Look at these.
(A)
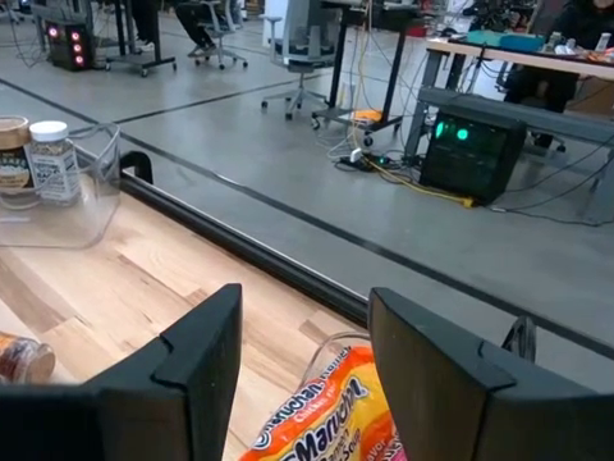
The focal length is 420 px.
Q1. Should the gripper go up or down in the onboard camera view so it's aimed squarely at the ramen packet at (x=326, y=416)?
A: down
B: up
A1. A: down

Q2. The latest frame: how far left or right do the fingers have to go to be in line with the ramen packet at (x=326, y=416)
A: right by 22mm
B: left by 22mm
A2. A: right by 22mm

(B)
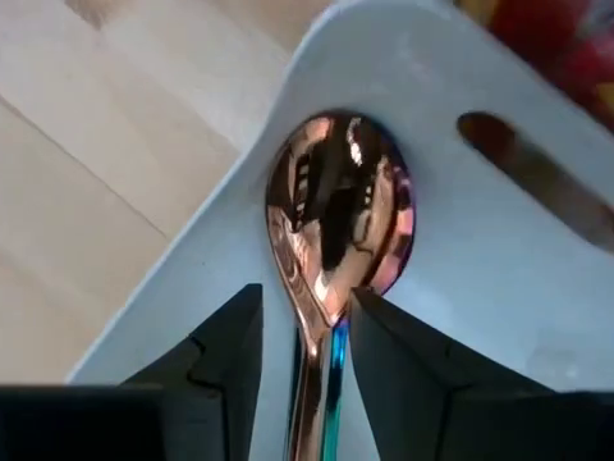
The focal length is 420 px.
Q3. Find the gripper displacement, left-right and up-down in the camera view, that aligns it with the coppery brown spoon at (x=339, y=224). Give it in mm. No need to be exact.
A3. right by 13mm, up by 9mm

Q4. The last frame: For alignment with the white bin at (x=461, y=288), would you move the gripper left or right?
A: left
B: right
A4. B: right

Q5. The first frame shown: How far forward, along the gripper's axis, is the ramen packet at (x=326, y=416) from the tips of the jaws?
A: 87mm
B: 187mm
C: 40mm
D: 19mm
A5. A: 87mm

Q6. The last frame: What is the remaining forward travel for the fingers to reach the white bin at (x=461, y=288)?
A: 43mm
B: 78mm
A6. A: 43mm

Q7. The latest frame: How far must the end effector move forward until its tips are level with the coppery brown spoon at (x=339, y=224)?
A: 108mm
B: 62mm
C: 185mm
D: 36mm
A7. D: 36mm

